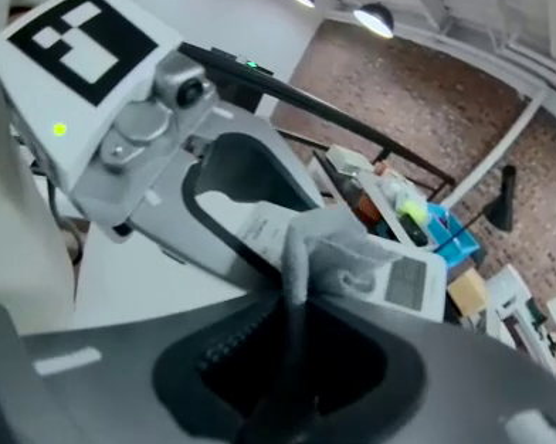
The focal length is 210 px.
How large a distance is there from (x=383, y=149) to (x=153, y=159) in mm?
1539

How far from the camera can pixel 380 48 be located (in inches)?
112.46

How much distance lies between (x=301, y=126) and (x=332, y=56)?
1892 millimetres

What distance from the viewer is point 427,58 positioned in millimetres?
2166

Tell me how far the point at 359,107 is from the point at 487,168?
245.1cm

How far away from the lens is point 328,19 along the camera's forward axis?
4.07m

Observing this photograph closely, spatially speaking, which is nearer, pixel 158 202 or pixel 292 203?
pixel 158 202

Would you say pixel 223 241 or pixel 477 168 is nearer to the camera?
pixel 223 241

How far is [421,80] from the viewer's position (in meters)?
2.31

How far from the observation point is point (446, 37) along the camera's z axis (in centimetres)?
171.6

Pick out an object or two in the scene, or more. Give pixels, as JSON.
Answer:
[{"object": "cloth", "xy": [329, 246]}]

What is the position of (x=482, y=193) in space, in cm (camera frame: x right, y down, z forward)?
(229.1, -23.9, 178.2)

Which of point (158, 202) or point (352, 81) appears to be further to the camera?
point (352, 81)

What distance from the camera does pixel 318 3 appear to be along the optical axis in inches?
149.89

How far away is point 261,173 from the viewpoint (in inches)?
5.95

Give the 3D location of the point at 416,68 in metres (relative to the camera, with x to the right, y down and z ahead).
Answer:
(2.107, -2.290, 2.351)

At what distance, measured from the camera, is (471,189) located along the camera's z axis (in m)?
1.89

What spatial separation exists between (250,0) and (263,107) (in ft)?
10.11
